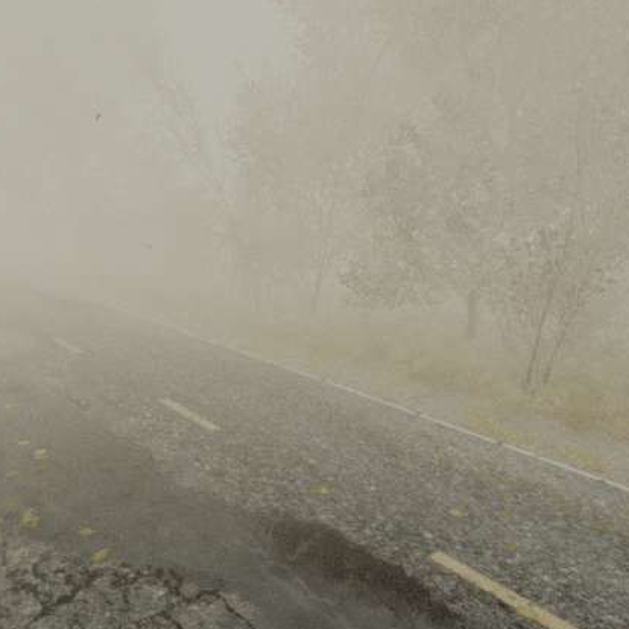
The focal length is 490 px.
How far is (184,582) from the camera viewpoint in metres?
3.60

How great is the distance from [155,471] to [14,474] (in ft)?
4.89

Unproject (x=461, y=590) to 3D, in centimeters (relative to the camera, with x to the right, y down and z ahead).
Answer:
(121, 228, 380)

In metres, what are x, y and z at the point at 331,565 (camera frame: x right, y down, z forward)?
(0.15, 2.17, 3.95)

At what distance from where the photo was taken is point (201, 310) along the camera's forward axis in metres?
17.7

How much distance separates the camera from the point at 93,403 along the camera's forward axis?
722 centimetres

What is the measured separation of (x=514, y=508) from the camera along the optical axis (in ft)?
17.4

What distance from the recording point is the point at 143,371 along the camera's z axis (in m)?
9.12

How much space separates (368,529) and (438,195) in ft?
41.1

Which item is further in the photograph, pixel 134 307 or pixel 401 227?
pixel 134 307

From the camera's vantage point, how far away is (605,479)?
6.92 meters

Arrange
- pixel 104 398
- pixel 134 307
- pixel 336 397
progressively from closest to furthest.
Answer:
pixel 104 398 → pixel 336 397 → pixel 134 307

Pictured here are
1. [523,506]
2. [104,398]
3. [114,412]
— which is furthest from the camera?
[104,398]

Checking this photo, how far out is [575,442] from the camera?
8.35 meters

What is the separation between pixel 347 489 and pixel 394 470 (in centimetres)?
91

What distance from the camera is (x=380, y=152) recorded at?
61.4 feet

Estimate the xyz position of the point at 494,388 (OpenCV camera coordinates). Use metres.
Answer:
(3.89, 1.66, 10.58)

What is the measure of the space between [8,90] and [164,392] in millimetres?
28065

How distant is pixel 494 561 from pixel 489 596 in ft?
1.74

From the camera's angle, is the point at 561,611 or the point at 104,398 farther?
the point at 104,398

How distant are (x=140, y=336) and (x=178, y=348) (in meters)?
1.58

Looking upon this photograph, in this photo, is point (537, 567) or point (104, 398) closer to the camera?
point (537, 567)

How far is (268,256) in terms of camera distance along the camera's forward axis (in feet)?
68.5
